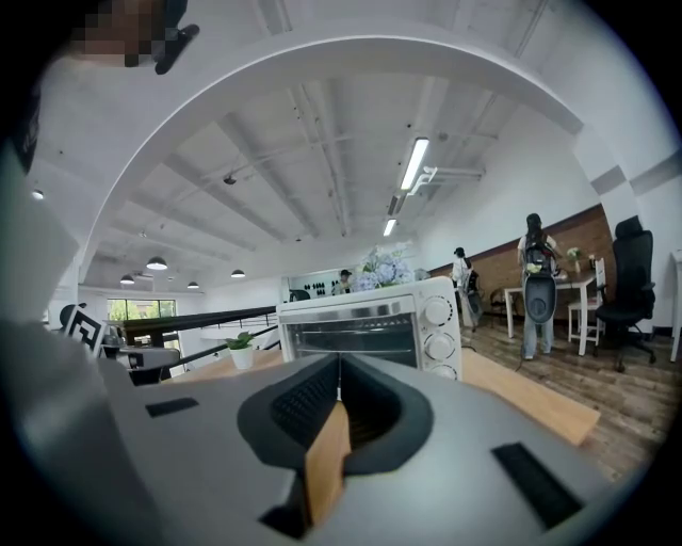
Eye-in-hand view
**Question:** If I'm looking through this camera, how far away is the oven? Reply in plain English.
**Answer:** Roughly 0.33 m from the viewpoint.

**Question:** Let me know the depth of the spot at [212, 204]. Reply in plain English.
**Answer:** Its depth is about 3.24 m.

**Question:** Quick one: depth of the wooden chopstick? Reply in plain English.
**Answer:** I don't see the wooden chopstick anywhere in the frame.

